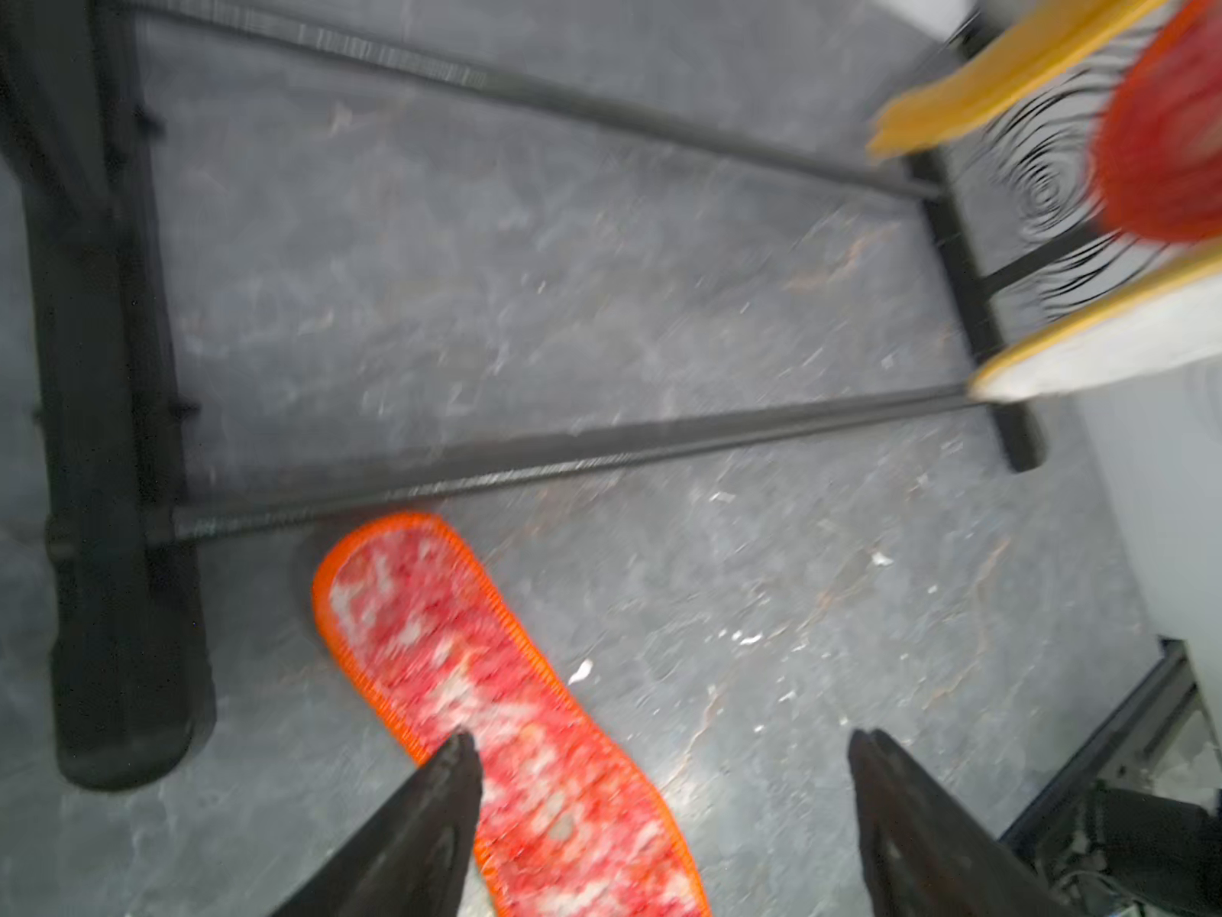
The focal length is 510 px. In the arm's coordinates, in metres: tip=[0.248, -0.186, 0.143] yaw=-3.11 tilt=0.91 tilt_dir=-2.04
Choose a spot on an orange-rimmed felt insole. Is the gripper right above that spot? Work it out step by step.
Orange-rimmed felt insole: at (580, 842)
Where the gripper would land: (491, 692)
Error right in the image ≈ 0.039 m
Error up in the image ≈ -0.053 m
Image right, in the arm's axes = (cos(yaw), sin(yaw)) = (cos(-3.11), sin(-3.11)) = (-1.000, -0.032)
Image up, in the arm's axes = (-sin(yaw), cos(yaw)) = (0.032, -1.000)
Move = error right × image right + error up × image up = 0.039 × (-1.000, -0.032) + (-0.053) × (0.032, -1.000) = (-0.041, 0.052) m
Target = tip + move = (0.248, -0.186) + (-0.041, 0.052) = (0.207, -0.134) m
Length of the move = √((-0.041)² + 0.052²) = 0.066 m
Lined up (within 0.02 m)? 0.066 ≥ 0.02, so no
